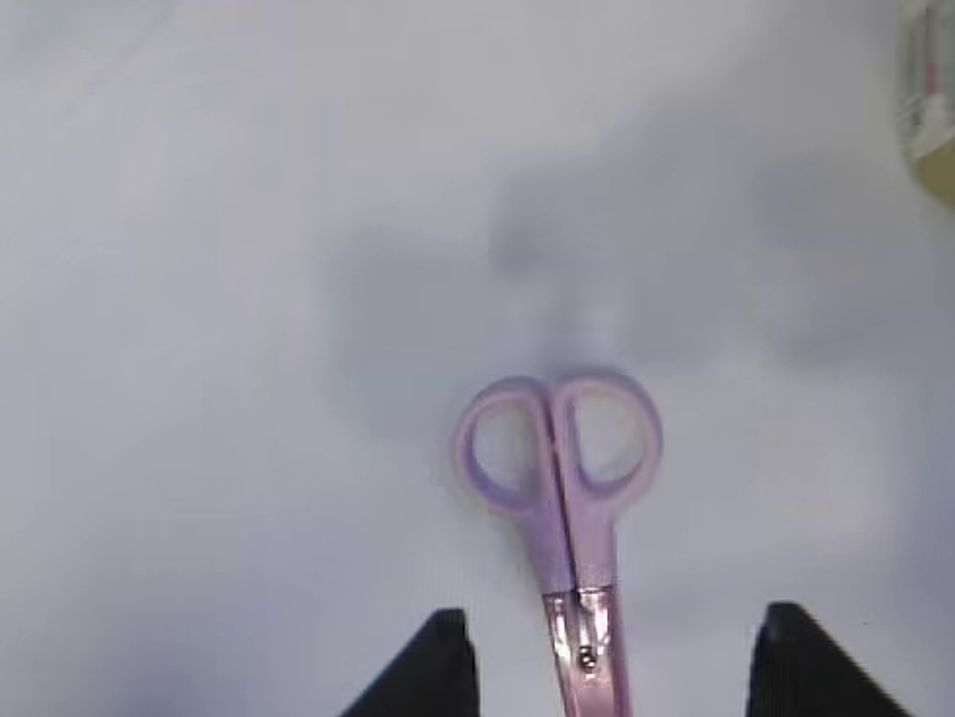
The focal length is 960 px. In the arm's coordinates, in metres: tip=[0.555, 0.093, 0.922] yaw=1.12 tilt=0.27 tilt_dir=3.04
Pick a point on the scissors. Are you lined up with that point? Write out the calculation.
Scissors: at (569, 548)
Going straight down, the gripper lands at: (647, 446)
Offset right in the picture ≈ -0.020 m
Offset up in the picture ≈ -0.027 m
Picture right, in the arm's axes = (cos(yaw), sin(yaw)) = (cos(1.12), sin(1.12)) = (0.436, 0.900)
Picture up, in the arm's axes = (-sin(yaw), cos(yaw)) = (-0.900, 0.436)
Move = offset right * picture right + offset up * picture up = -0.020 * (0.436, 0.900) + (-0.027) * (-0.900, 0.436) = (0.016, -0.030) m
Target = tip + move = (0.555, 0.093) + (0.016, -0.030) = (0.571, 0.063) m
Length of the move = sqrt(0.016^2 + (-0.030)^2) = 0.034 m
Lined up (within 0.02 m)? 0.034 >= 0.02, so no
